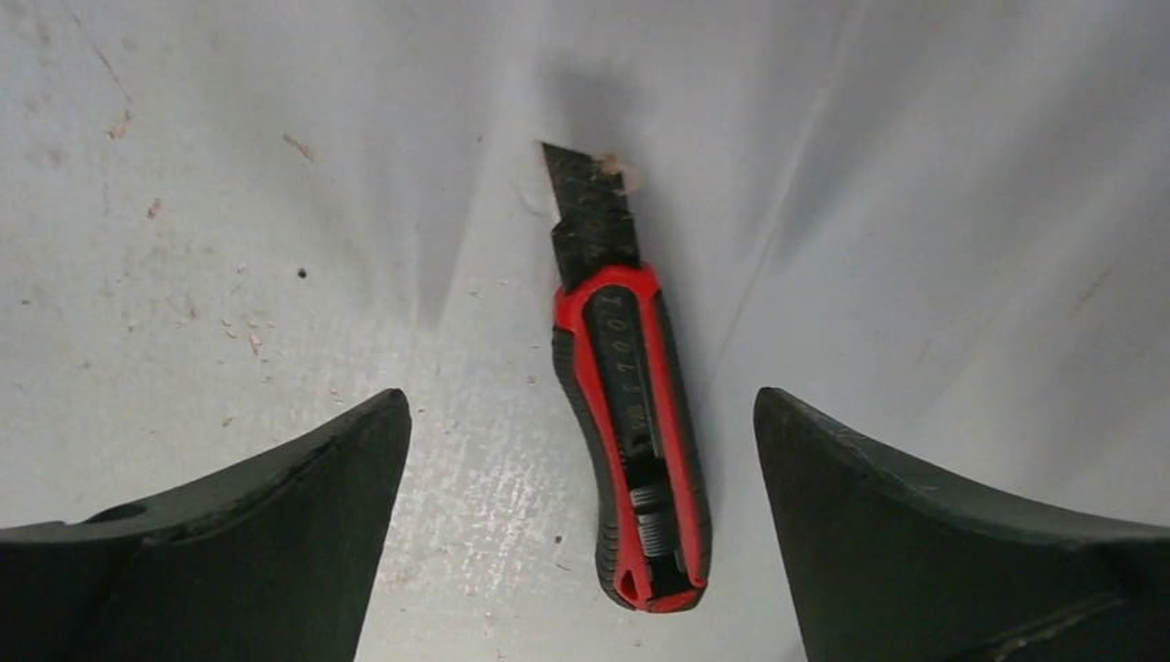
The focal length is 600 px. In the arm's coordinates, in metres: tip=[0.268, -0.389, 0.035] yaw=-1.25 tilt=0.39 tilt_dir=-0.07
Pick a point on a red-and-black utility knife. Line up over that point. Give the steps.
Red-and-black utility knife: at (616, 359)
Spot straight below the gripper: (574, 382)
Offset right in the picture ≈ 0.011 m
Offset up in the picture ≈ 0.007 m
Picture right, in the arm's axes = (cos(yaw), sin(yaw)) = (cos(-1.25), sin(-1.25)) = (0.315, -0.949)
Picture up, in the arm's axes = (-sin(yaw), cos(yaw)) = (0.949, 0.315)
Move = offset right * picture right + offset up * picture up = 0.011 * (0.315, -0.949) + 0.007 * (0.949, 0.315) = (0.010, -0.008) m
Goal = tip + move = (0.268, -0.389) + (0.010, -0.008) = (0.278, -0.397) m
Distance to move = sqrt(0.010^2 + (-0.008)^2) = 0.013 m
Lined up before the move (within 0.02 m)? 0.013 < 0.02, so yes
